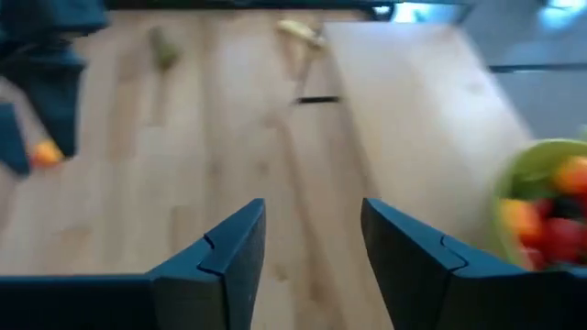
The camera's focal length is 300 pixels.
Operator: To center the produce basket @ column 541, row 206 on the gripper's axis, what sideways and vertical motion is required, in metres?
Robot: 0.168 to the right / 0.048 down
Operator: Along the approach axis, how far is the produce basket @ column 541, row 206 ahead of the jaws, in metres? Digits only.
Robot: 0.092
